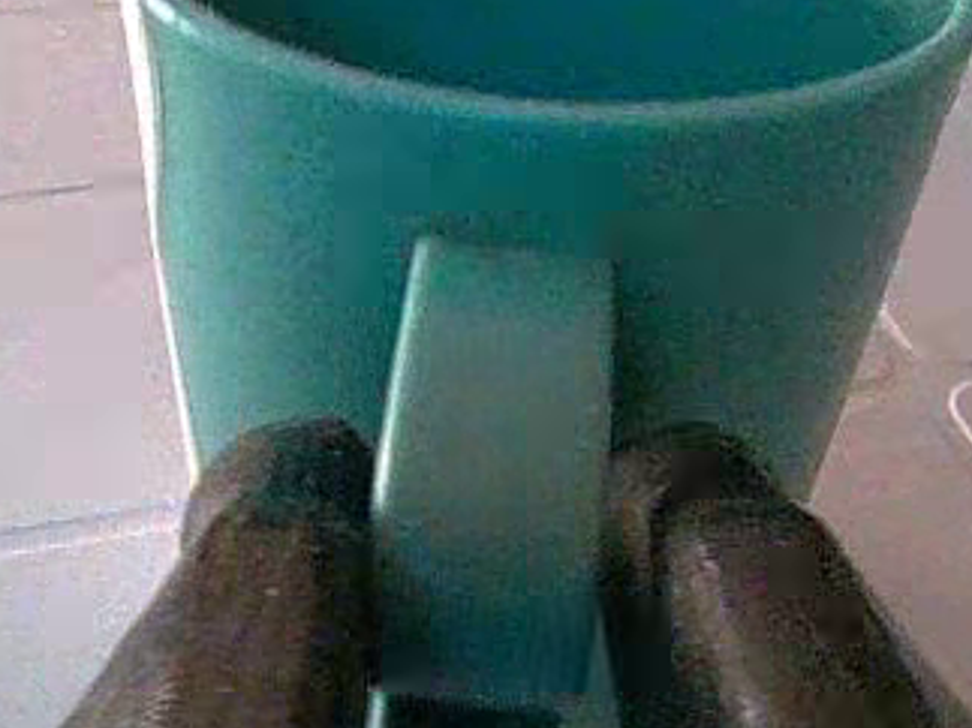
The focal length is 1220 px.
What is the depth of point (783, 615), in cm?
6.8
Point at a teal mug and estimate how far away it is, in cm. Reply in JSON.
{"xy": [540, 121], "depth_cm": 8.6}
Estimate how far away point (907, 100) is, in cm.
10.1
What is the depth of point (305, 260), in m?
0.101
